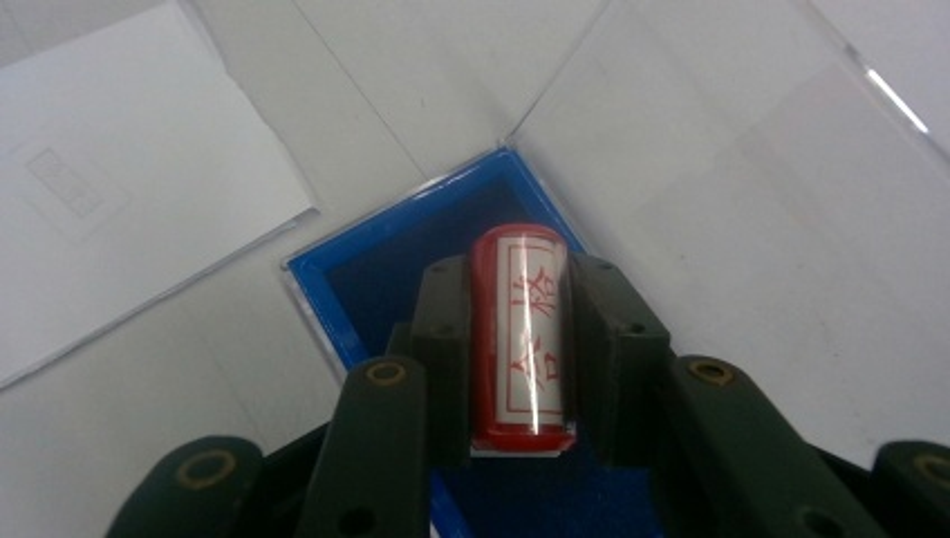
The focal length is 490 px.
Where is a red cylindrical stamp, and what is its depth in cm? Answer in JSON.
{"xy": [523, 420], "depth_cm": 8.5}
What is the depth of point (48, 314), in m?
0.151
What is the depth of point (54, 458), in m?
0.142
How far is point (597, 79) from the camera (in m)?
0.195
